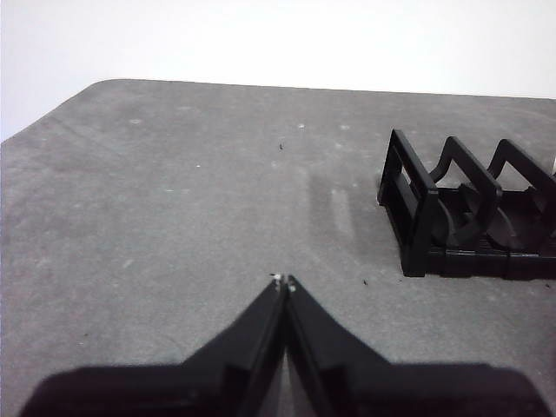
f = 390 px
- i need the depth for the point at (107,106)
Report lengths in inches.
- 23.9 inches
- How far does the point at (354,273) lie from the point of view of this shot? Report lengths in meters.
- 0.315 meters
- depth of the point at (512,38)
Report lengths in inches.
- 28.3 inches
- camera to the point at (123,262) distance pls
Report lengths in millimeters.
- 309 millimeters
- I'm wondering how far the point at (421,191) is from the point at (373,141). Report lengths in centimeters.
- 27.3 centimeters
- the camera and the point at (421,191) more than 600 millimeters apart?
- No
